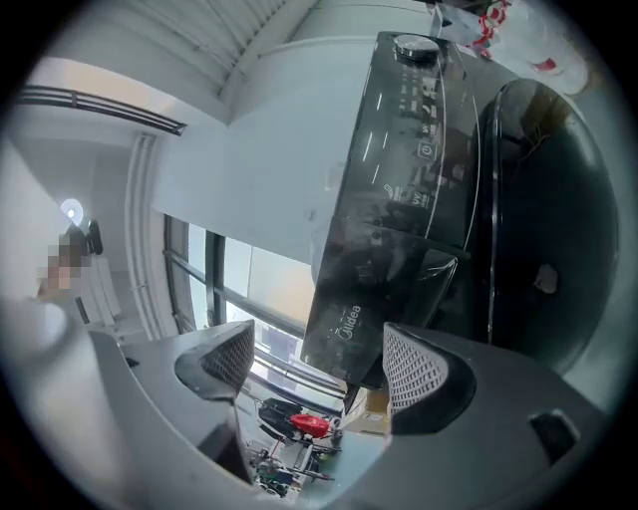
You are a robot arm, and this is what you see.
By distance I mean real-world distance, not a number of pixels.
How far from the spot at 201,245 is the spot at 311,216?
About 1.93 m.
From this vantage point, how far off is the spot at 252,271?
About 1.73 m.
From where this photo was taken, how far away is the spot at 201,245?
About 1.95 m.
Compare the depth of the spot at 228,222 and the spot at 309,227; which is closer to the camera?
The spot at 309,227.
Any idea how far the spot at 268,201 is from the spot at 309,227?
About 0.42 m.
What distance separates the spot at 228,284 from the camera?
About 1.93 m.
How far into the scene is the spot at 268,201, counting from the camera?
About 1.16 m.
